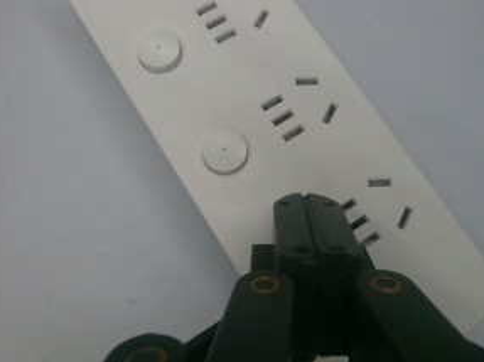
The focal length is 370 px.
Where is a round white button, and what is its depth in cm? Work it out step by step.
Position in the image: (159, 46)
Edges: (137, 51), (181, 51)
Apparent span = 181 - 137 = 44 px
Physical span ≈ 1.4 cm
Distance = focal length * physical span / apparent span = 370 * 1.4 / 44 = 11.8 cm
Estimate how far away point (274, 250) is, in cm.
8.5
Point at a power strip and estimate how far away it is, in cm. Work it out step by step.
Position in the image: (270, 130)
Edges: (203, 214), (364, 97)
Apparent span = sqrt((364 - 203)^2 + (214 - 97)^2) = 199 px
Physical span ≈ 6.6 cm
Distance = focal length * physical span / apparent span = 370 * 6.6 / 199 = 12.3 cm
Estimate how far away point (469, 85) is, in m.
0.162
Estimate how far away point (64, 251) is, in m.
0.138
